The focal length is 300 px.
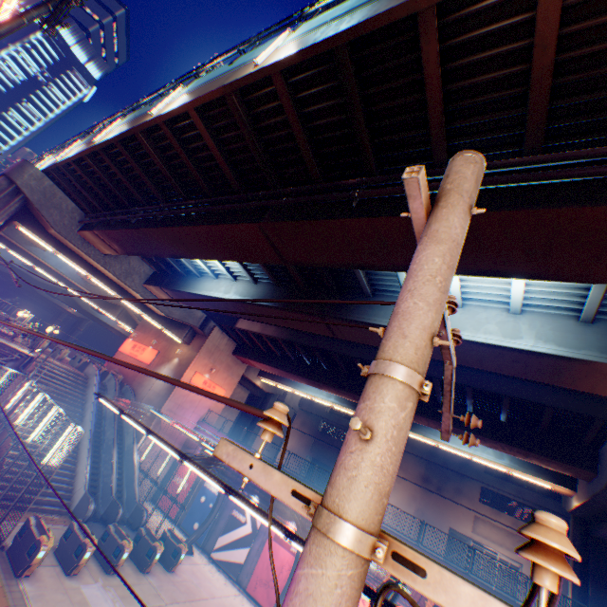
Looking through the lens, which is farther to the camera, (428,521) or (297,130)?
(428,521)

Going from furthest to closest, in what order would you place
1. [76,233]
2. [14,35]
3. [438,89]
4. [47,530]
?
[14,35]
[76,233]
[47,530]
[438,89]

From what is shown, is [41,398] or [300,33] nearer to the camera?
[300,33]

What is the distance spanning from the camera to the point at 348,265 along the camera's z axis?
9812mm

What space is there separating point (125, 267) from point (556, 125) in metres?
24.3

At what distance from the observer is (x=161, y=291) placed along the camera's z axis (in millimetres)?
22906

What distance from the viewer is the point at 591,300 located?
8.35 m

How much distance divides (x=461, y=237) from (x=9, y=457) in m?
24.1

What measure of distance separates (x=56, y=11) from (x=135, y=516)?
2502 cm

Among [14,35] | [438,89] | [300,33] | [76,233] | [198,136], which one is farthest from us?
[14,35]

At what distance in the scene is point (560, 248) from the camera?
6195 millimetres

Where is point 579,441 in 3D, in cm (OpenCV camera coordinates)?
(1449, 726, 1596)

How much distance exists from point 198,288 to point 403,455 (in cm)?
3339

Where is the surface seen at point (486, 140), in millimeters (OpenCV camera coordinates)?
(4023, -3584, 6688)

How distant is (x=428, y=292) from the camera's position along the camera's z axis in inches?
51.1

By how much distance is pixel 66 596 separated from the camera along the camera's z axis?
11.8 m

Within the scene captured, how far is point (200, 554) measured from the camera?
20906 millimetres

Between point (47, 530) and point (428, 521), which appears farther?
point (428, 521)

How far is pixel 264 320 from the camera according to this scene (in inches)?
706

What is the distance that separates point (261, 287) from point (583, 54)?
46.4 ft

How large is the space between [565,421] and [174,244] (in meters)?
21.6

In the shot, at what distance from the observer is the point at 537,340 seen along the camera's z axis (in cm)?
938

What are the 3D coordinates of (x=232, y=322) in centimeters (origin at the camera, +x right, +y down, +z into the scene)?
(-660, 182, 2834)
